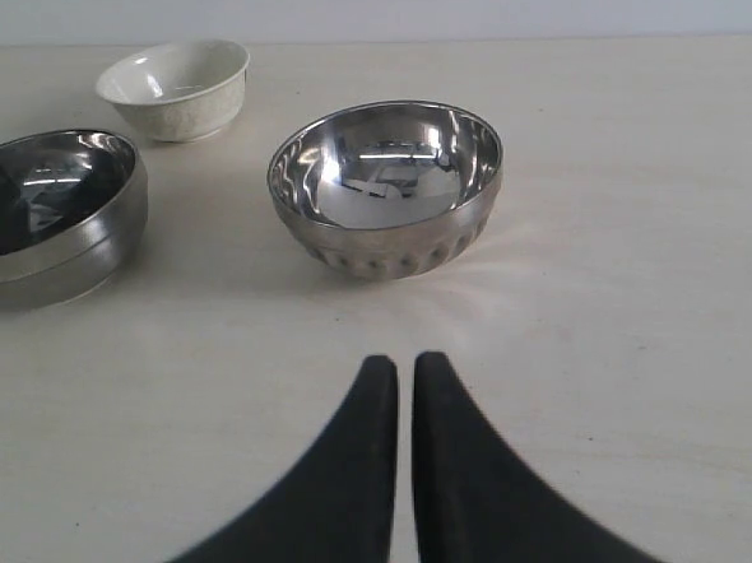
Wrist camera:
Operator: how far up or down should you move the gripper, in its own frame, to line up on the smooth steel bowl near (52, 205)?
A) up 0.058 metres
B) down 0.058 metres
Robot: B) down 0.058 metres
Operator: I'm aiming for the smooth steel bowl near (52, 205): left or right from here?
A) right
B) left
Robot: B) left
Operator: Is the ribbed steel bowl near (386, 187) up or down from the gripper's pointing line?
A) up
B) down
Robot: B) down
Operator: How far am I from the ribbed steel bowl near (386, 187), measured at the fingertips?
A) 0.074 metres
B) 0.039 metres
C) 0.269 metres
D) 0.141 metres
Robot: C) 0.269 metres
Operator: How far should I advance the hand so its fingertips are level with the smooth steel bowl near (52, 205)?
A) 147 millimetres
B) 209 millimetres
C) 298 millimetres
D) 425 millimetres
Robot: C) 298 millimetres
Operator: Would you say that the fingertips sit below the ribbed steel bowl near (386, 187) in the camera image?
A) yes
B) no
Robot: A) yes
